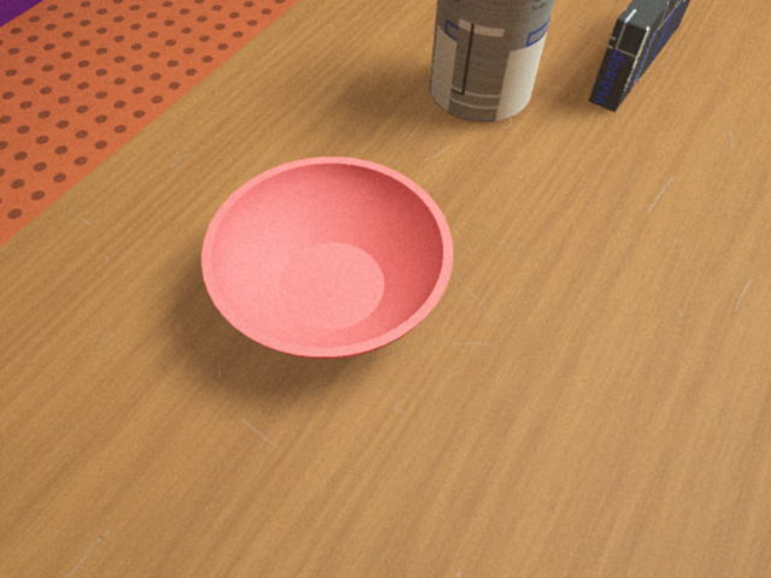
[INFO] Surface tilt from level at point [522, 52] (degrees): 90
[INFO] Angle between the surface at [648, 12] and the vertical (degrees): 90
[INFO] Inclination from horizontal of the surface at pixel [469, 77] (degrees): 90
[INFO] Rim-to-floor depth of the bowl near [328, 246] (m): 0.032
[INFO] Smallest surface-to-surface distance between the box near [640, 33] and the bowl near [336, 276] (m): 0.161
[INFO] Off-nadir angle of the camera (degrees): 34
